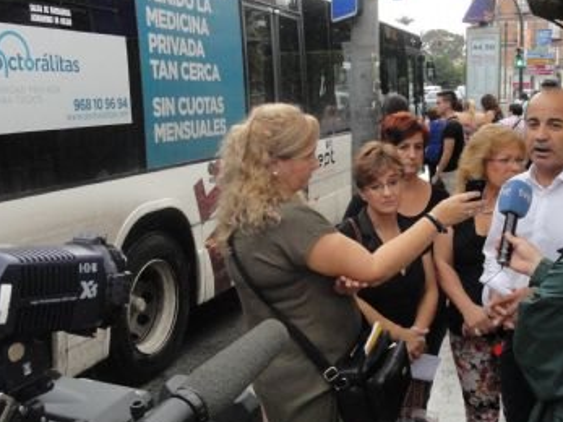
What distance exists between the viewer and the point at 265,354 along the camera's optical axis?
1.18m

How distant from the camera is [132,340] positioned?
16.9 feet

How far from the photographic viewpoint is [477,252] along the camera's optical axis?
3090mm

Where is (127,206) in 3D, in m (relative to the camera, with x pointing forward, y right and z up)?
(4.99, -1.03, 0.03)

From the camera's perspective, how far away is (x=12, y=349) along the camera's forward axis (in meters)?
1.08

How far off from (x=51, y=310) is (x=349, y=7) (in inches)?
195

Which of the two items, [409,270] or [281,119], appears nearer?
[281,119]

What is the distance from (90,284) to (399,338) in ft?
6.20

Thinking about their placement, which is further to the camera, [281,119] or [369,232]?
[369,232]

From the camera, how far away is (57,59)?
14.1ft

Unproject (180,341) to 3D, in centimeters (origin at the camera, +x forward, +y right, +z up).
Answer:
(565, -75, -98)

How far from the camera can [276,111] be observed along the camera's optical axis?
7.82ft

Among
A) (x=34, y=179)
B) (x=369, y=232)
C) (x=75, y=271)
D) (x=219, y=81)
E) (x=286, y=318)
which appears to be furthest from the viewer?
(x=219, y=81)

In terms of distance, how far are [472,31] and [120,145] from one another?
53.9 feet

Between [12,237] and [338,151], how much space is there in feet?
18.6

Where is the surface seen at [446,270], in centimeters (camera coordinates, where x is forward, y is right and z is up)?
(306, 69, -25)

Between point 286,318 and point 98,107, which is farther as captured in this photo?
point 98,107

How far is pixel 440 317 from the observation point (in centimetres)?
317

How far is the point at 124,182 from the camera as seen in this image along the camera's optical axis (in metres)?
4.95

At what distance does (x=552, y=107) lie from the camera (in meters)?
2.89

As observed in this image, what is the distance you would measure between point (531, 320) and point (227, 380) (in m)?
1.01

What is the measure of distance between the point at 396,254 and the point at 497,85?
724 inches

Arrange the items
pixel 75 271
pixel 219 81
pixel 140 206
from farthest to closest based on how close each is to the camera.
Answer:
1. pixel 219 81
2. pixel 140 206
3. pixel 75 271
